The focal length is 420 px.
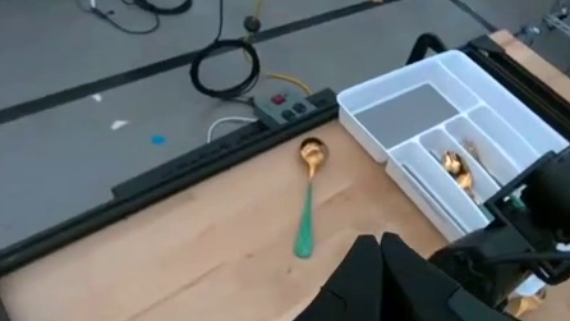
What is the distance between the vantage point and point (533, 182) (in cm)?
31.4

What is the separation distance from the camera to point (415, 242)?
541 millimetres

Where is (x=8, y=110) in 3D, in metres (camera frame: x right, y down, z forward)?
(-1.025, -0.182, 1.685)

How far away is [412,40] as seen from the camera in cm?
228.7

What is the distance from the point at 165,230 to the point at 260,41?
1.739 metres

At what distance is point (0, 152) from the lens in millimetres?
1560

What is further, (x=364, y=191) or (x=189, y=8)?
(x=189, y=8)

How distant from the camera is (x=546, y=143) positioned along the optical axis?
642 mm

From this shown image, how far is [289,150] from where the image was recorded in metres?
0.614

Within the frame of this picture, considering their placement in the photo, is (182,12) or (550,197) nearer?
(550,197)

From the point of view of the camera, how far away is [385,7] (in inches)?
97.02

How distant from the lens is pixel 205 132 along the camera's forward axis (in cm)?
171.7

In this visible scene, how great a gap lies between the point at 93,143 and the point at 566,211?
161.9 centimetres

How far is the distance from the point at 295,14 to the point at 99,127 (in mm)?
1188

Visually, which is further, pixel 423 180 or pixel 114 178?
pixel 114 178

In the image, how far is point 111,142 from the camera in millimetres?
1638

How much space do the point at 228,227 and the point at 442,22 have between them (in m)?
2.359

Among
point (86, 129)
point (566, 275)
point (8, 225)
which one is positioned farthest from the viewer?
point (86, 129)

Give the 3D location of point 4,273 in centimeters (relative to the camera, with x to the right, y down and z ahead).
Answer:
(-28.9, 11.8, 45.8)

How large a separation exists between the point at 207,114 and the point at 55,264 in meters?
1.339

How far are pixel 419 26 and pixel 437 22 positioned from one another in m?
0.144

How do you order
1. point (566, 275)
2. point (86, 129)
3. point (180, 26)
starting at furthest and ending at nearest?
point (180, 26) > point (86, 129) > point (566, 275)

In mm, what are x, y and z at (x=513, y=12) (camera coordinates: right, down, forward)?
(1526, -996, 2651)
